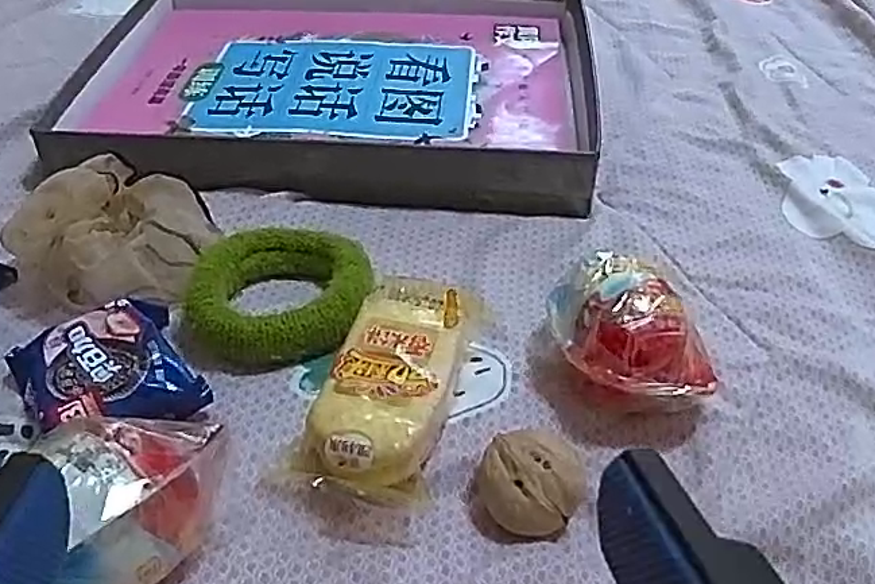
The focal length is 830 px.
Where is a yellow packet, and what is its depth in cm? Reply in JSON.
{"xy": [372, 428], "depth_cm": 25.0}
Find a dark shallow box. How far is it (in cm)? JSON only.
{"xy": [463, 178], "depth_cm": 39.7}
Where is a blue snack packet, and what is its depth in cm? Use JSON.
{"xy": [111, 360], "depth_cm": 29.1}
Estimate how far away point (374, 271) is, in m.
0.362
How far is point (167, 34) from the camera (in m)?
0.576
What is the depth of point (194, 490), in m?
0.221
